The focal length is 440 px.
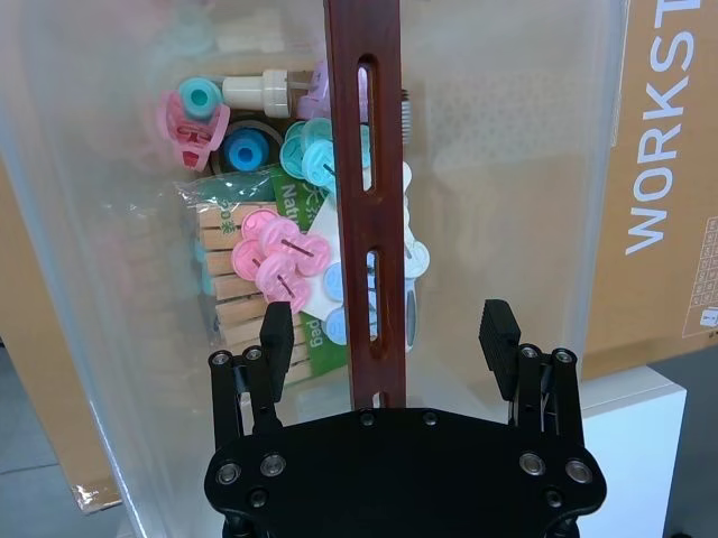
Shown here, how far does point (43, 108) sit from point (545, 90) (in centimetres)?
32.3

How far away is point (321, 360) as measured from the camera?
31.0 centimetres

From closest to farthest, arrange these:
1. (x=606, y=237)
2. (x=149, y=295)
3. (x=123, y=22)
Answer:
(x=123, y=22)
(x=149, y=295)
(x=606, y=237)

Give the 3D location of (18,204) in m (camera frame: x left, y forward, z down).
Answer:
(0.202, 0.260, -0.039)

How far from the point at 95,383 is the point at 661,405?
0.480 meters

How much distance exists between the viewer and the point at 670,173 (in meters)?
0.363

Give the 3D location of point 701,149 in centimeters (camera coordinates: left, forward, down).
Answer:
(-28.7, 36.2, -10.0)

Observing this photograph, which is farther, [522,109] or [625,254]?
[625,254]

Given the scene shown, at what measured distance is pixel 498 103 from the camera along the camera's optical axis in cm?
31.1

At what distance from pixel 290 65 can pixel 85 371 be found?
24.7 cm

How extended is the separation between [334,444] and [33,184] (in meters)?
0.254

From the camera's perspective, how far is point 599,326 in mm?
403

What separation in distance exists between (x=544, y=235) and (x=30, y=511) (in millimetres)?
1106

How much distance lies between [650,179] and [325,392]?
315 mm

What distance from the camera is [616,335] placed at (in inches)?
16.24

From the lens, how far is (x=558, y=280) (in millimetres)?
374

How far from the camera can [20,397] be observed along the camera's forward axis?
0.801 meters

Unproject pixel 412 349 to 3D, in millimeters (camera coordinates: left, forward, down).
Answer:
(-46, 361, 65)

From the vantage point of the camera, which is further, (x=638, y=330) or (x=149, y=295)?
(x=638, y=330)

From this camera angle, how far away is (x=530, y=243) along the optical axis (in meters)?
0.354

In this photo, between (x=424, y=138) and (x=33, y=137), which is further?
(x=424, y=138)

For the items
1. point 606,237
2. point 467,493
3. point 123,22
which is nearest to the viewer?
point 467,493

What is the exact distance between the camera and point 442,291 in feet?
1.149
